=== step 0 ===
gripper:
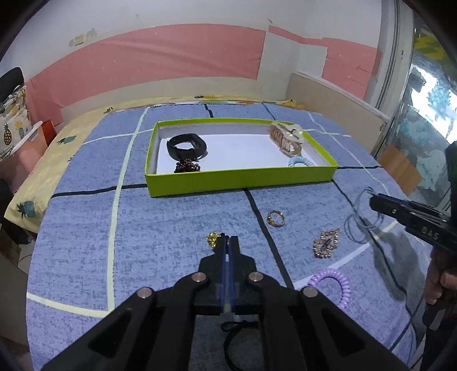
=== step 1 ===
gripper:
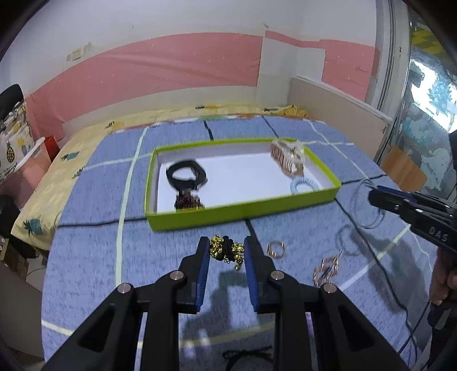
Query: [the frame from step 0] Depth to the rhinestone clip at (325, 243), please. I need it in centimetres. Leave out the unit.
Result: 17.3
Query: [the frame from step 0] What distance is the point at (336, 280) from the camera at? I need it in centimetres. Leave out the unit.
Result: 14.2
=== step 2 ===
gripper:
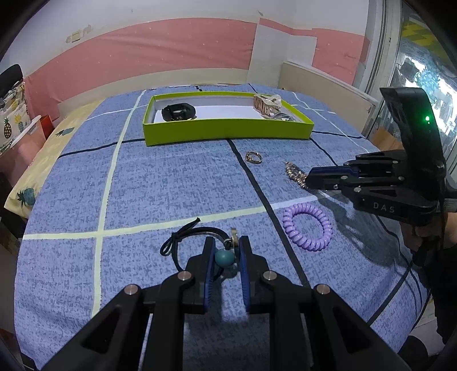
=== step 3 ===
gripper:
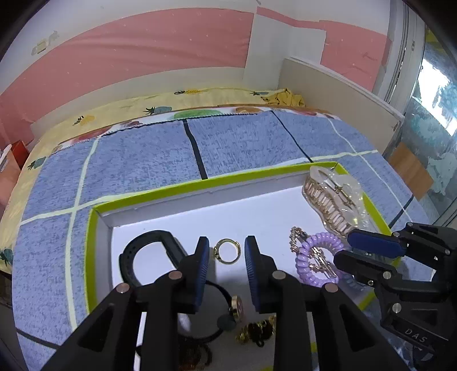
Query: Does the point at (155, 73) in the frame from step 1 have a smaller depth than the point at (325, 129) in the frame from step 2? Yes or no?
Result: No.
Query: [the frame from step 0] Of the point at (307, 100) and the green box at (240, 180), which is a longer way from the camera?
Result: point at (307, 100)
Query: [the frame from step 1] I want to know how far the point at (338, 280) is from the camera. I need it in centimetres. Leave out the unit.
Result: 15.7
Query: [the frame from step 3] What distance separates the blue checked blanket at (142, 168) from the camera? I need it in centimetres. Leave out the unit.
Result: 19.0
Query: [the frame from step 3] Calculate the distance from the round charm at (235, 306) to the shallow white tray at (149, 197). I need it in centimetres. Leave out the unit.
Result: 10.8
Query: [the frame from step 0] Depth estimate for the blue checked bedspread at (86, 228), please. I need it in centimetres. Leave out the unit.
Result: 15.2
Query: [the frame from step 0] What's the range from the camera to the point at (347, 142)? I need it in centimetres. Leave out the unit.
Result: 40.3
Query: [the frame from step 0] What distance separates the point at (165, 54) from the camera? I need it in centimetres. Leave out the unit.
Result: 90.7
